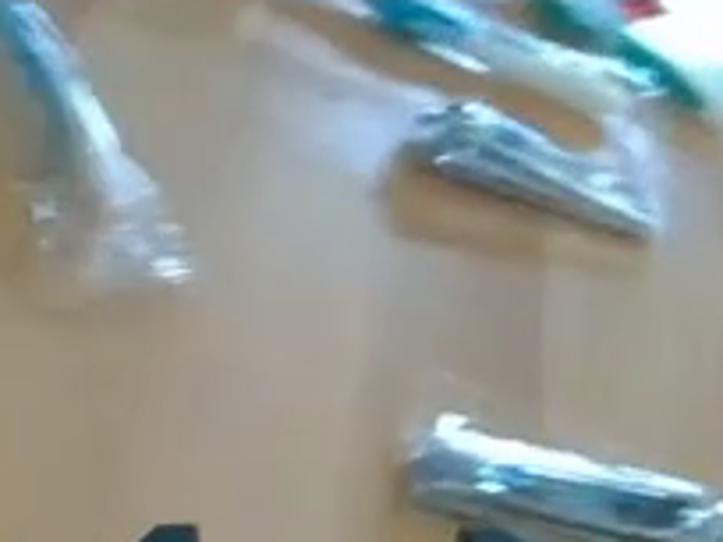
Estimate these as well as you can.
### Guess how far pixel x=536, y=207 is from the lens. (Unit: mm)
345 millimetres

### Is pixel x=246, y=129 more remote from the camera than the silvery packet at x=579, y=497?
yes

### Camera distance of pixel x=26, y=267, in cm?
24.3 centimetres

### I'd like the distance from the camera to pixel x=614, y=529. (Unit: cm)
25.7 centimetres

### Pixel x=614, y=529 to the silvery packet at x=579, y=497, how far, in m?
0.010 metres

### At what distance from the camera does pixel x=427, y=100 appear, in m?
0.358 metres

